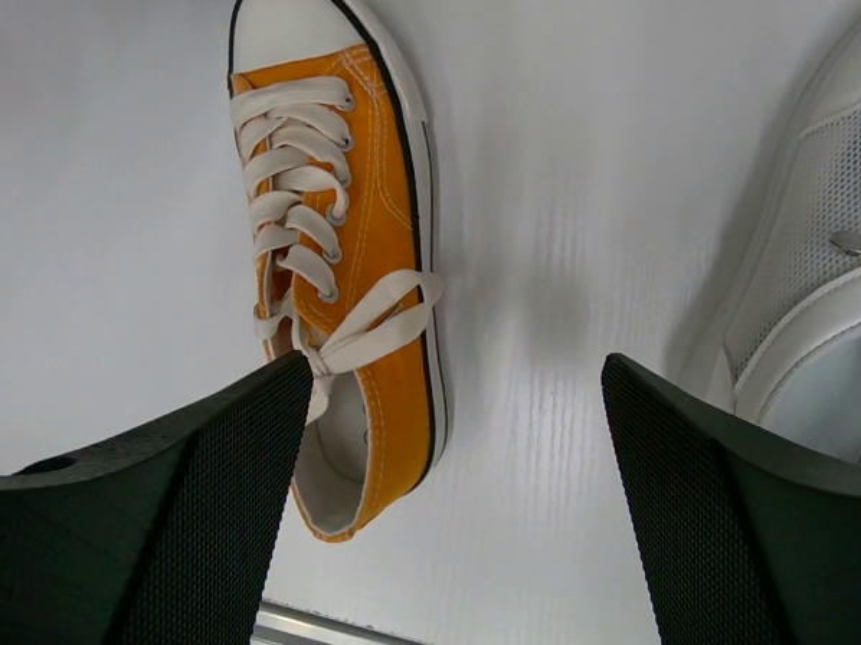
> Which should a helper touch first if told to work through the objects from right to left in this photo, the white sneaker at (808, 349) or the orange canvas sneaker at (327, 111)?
The white sneaker.
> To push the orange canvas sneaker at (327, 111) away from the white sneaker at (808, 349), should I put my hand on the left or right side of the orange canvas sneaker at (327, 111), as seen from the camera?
Right.
